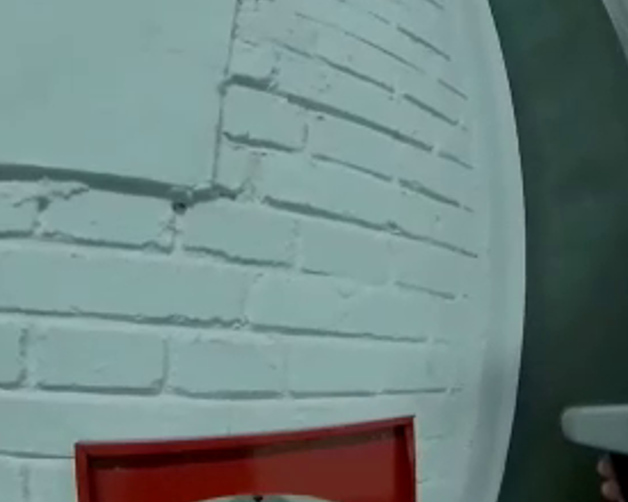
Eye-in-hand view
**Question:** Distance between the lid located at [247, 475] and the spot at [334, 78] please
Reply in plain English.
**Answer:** The 3D distance between the lid located at [247, 475] and the spot at [334, 78] comes to 439mm.

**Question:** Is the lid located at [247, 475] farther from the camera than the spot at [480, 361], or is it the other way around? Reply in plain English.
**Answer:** Of the lid located at [247, 475] and the spot at [480, 361], the one farther from the camera is the spot at [480, 361].

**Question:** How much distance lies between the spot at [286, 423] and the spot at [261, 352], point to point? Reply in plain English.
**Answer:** The real-world distance between the spot at [286, 423] and the spot at [261, 352] is approximately 80mm.

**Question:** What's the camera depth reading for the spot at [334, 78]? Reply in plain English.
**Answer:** The estimated depth of the spot at [334, 78] from the camera is 397mm.

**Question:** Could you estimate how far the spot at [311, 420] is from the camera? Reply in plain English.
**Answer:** From the viewpoint of this photo, the spot at [311, 420] is 328mm away.

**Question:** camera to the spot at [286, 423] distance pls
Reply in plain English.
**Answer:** The estimated depth of the spot at [286, 423] from the camera is 314mm.

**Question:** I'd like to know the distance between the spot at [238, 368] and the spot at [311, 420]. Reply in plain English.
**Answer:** The segment joining the spot at [238, 368] and the spot at [311, 420] has a length of 101mm.

